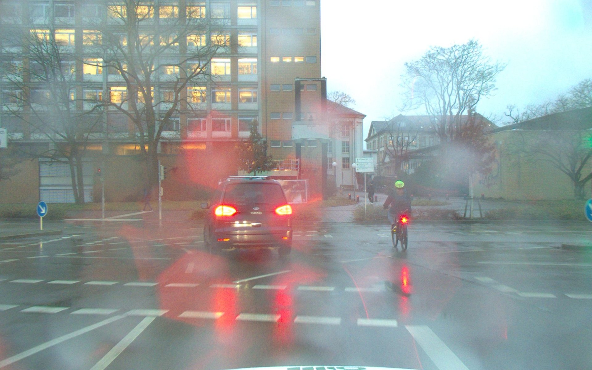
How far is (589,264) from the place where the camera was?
42.3ft

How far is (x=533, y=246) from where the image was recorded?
13.3m

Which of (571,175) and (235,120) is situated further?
(235,120)

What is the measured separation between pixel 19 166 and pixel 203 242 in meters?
12.8

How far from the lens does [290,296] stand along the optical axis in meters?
10.3

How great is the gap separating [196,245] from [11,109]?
1309 cm

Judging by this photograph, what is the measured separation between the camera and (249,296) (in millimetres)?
10193

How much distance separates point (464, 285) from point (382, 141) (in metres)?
5.52

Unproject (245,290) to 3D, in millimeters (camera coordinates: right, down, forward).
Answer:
(-1132, 2111, 10122)

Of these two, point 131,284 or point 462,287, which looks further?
point 131,284

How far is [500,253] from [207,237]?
685 cm

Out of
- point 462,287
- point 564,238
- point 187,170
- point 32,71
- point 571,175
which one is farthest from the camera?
point 187,170

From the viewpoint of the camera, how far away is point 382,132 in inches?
486

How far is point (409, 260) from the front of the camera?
475 inches

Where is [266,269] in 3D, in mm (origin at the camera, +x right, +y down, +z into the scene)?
(-716, 1731, 10329)

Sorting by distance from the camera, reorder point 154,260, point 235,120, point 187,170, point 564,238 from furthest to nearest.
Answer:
point 235,120 > point 187,170 > point 564,238 > point 154,260

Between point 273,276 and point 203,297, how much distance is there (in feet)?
4.79

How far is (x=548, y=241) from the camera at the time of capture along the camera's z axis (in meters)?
13.3

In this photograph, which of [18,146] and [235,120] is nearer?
[18,146]

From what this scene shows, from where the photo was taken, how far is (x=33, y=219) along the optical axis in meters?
17.8

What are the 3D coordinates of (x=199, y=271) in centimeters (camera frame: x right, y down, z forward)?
(-203, 171, 998)

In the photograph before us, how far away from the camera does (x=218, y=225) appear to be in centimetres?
1029

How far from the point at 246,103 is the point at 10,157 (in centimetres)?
4907
